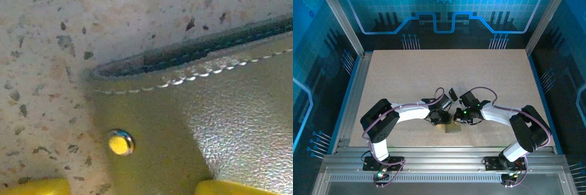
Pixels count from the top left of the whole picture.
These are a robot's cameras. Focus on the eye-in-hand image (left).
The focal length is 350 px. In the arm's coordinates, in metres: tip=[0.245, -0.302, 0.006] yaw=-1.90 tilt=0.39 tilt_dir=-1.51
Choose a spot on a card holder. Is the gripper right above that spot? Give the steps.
Card holder: at (266, 109)
Where the gripper would land: (134, 192)
Error right in the picture: about 0.027 m
Error up in the picture: about 0.025 m
Picture right, in the arm's axes = (cos(yaw), sin(yaw)) = (cos(-1.90), sin(-1.90)) = (-0.323, -0.946)
Picture up, in the arm's axes = (-sin(yaw), cos(yaw)) = (0.946, -0.323)
Move = error right * picture right + error up * picture up = 0.027 * (-0.323, -0.946) + 0.025 * (0.946, -0.323) = (0.015, -0.034) m
Goal = tip + move = (0.245, -0.302) + (0.015, -0.034) = (0.260, -0.336) m
Length of the move = sqrt(0.015^2 + (-0.034)^2) = 0.037 m
Lined up (within 0.02 m)? 0.037 >= 0.02, so no
